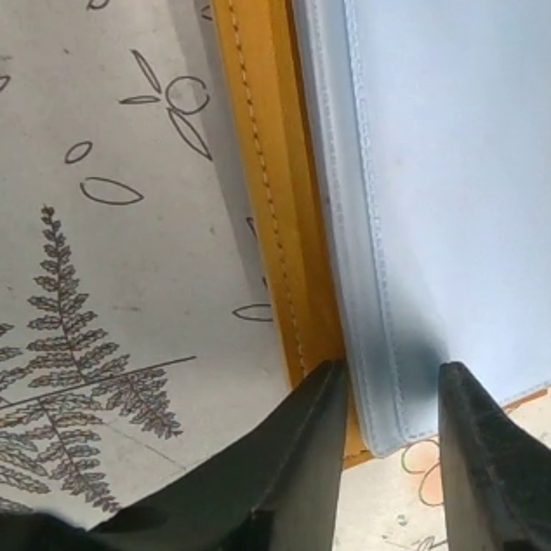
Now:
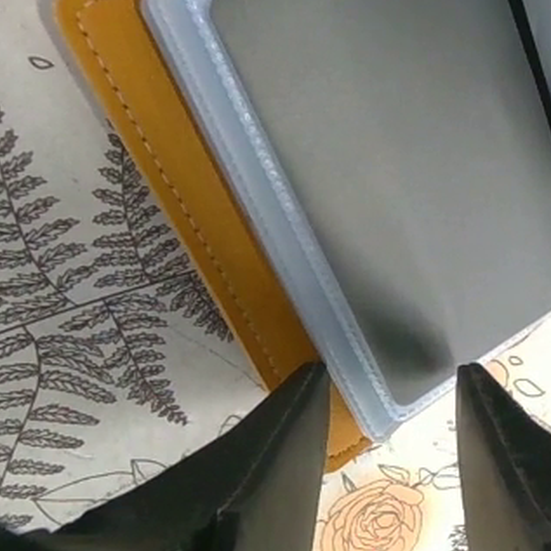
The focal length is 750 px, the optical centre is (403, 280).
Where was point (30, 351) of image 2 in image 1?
out of view
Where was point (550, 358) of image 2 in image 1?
hidden
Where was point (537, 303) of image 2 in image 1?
hidden
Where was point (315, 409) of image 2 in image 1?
on the gripper
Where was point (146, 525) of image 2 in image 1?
on the gripper
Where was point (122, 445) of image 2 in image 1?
hidden
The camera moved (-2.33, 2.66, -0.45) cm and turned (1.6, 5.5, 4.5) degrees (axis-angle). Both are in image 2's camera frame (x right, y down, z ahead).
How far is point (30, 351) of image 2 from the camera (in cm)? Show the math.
Same point in image 1: out of view, so can't triangulate
Estimated depth ~ 12.5 cm
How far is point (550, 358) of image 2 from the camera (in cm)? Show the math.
Same point in image 1: hidden, so can't triangulate
Estimated depth ~ 18.5 cm
